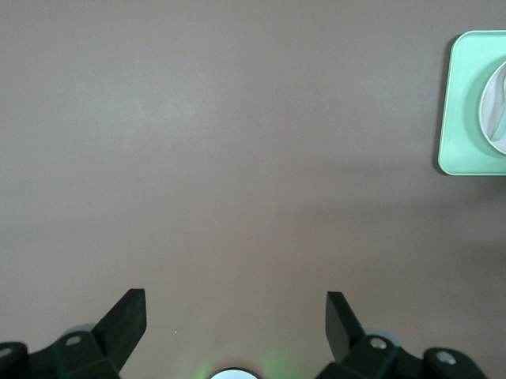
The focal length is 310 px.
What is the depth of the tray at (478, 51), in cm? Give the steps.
Real size ≈ 26.7 cm
Edges: (472, 31), (472, 174)
Size in pixels = 174 - 31 = 143 px
Depth = focal length × real size / size in pixels = 310 × 26.7 / 143 = 57.9 cm
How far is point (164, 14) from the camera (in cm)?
56.3
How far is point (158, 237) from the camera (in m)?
0.644
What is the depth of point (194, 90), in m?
0.588
